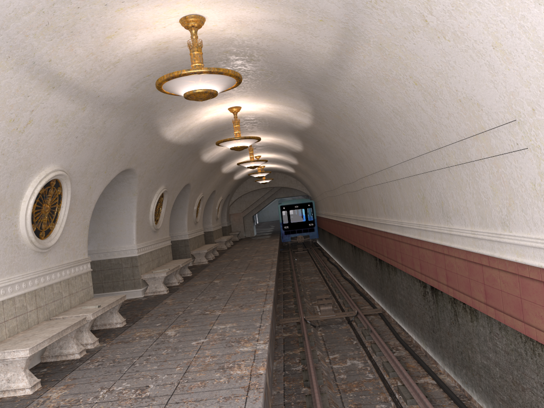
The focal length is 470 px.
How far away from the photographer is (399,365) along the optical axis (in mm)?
6954

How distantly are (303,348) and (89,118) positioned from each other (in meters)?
5.62

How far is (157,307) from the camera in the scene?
9.43 m

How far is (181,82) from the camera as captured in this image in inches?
204

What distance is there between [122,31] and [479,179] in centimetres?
417

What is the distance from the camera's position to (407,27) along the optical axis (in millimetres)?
4161

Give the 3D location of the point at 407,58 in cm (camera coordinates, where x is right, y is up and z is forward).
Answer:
(134, 144, 464)

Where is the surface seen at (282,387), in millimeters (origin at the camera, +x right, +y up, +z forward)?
(158, -2803, 7195)

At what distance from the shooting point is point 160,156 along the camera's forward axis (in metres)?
10.9

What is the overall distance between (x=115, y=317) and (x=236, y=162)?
12351mm

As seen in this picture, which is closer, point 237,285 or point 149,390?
point 149,390

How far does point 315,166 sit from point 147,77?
10.8m

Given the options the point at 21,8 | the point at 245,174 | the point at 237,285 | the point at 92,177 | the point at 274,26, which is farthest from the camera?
the point at 245,174

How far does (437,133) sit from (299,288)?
1062 centimetres

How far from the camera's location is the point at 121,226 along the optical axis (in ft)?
36.2

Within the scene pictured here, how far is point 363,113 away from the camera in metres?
7.32

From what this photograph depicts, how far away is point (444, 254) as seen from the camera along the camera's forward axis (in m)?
6.27

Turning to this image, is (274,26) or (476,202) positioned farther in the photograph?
(274,26)

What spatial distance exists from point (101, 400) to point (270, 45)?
471cm

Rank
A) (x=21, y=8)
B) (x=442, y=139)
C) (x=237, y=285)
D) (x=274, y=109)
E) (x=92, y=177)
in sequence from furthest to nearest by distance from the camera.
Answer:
1. (x=237, y=285)
2. (x=274, y=109)
3. (x=92, y=177)
4. (x=442, y=139)
5. (x=21, y=8)

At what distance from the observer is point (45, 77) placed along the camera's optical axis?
5.19 m

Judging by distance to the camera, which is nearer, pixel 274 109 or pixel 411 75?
pixel 411 75

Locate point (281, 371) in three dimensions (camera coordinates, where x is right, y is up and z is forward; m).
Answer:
(0.16, -2.81, 7.93)
